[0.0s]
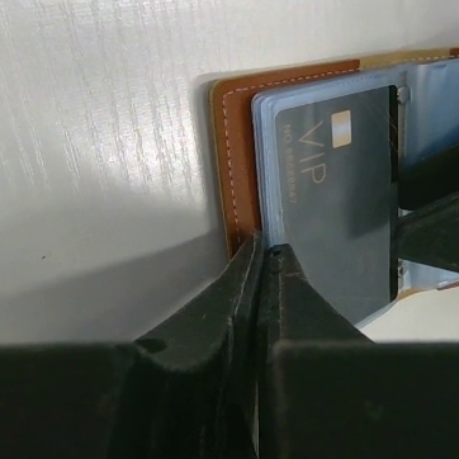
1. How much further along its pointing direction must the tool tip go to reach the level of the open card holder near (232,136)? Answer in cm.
The open card holder near (232,136): 2.1 cm.
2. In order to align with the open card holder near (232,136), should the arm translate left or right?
I'd say left.
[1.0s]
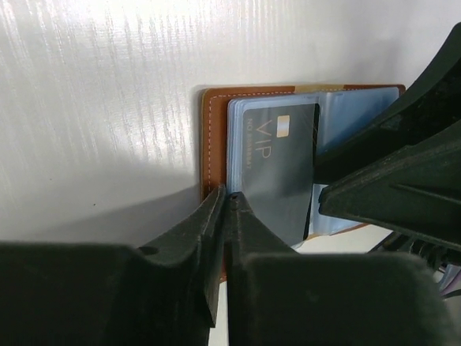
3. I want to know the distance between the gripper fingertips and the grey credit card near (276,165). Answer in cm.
Something like 3.4 cm.
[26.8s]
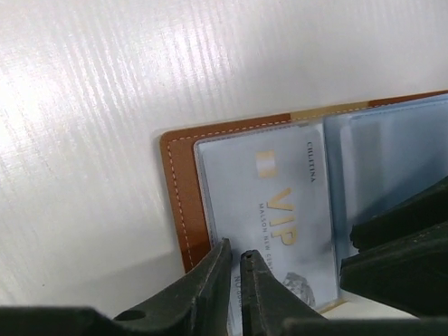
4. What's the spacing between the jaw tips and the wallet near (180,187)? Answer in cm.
Looks like 3.7 cm.
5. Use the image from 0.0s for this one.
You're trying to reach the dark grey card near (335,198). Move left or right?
Right, no doubt.
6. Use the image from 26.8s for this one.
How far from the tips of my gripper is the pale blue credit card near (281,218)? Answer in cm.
About 2.9 cm from the pale blue credit card near (281,218).
